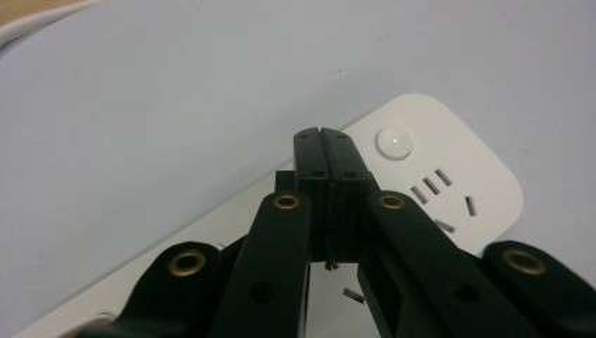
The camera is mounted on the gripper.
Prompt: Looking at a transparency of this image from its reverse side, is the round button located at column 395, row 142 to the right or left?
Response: left

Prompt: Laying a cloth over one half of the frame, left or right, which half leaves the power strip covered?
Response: right

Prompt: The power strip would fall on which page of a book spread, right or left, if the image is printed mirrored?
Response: left

